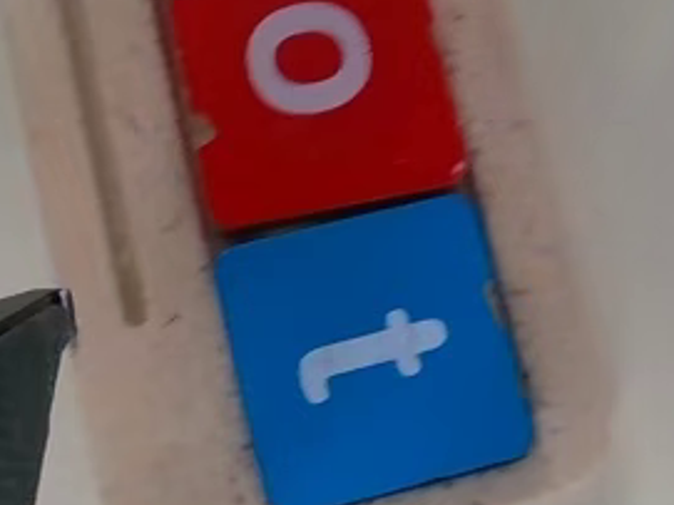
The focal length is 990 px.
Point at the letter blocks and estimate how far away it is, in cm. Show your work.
Position in the image: (317, 90)
Opposite edges: (191, 109), (439, 59)
Size in the image = √((439 − 191)² + (109 − 59)²) = 253 px
True size ≈ 3.1 cm
Distance = focal length × true size / size in the image = 990 × 3.1 / 253 = 12.1 cm
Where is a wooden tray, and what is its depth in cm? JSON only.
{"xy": [63, 138], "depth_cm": 12.4}
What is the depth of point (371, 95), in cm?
11.8
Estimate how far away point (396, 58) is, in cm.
11.9
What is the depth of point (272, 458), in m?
0.11
